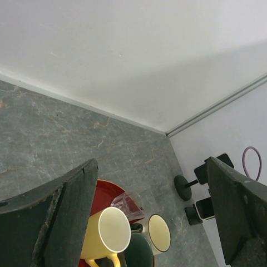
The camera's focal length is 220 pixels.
I need to know if the spot at <182, 168> is closer than 62 inches to the camera. Format: JSON
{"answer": true}

What's the depth of the spot at <201, 157> in this frame, in inches? Format: JSON
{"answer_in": 40.2}

Looking at this photo, what's the depth of the phone stand at <184, 187>, in inches? Format: JSON
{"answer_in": 35.7}

